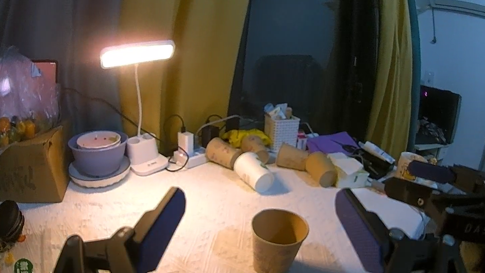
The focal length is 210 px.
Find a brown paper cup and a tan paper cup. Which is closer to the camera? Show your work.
Brown paper cup: at (319, 166), depth ≈ 49.7 cm
Tan paper cup: at (279, 231), depth ≈ 26.8 cm
Compare the depths: 26.8 < 49.7
Answer: tan paper cup
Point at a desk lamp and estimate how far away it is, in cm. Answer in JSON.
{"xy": [143, 155], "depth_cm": 47.9}
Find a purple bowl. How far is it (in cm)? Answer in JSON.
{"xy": [102, 161], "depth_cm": 35.2}
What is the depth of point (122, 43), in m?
0.379
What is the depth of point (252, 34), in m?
0.708
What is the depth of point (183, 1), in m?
0.456
